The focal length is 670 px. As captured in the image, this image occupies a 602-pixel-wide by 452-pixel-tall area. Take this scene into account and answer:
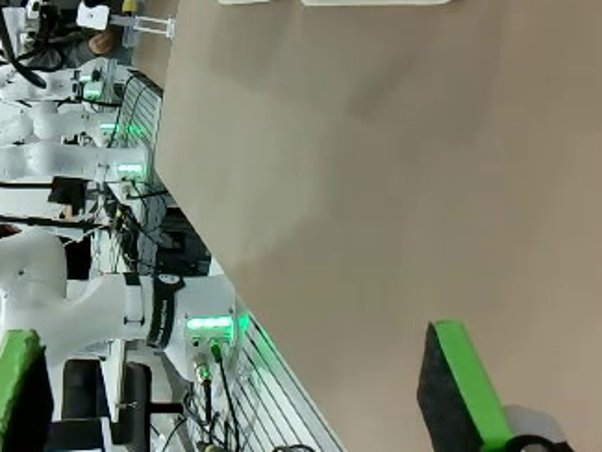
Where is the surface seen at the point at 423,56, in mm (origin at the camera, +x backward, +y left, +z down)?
(-430, -82, -111)

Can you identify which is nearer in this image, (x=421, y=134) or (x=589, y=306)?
(x=589, y=306)

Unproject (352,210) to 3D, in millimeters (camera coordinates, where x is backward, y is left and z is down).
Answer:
(-507, -39, -12)

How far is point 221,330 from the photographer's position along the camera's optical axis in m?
1.137

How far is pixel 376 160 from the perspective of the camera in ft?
1.569

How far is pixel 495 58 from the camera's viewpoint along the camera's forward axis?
0.362 meters

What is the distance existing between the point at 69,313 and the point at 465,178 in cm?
81.8

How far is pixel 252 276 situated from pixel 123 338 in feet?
1.654

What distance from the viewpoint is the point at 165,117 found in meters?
1.164

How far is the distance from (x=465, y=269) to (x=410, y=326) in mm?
66

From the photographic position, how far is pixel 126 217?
94.80 inches

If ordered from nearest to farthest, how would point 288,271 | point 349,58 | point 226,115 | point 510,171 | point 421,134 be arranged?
point 510,171 < point 421,134 < point 349,58 < point 288,271 < point 226,115

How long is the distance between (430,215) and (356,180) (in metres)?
0.102

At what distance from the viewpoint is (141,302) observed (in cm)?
110.0

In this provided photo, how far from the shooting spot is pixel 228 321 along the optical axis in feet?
3.747

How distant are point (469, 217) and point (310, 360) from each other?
0.224 metres

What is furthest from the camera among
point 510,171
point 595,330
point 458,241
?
point 458,241

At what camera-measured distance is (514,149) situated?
0.345 metres

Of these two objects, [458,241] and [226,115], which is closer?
[458,241]

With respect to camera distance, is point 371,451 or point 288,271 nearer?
point 371,451

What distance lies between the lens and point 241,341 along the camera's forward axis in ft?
3.702

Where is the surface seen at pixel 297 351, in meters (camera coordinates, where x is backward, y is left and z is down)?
(-0.574, 0.002, 0.108)

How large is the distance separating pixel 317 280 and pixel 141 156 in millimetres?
1847
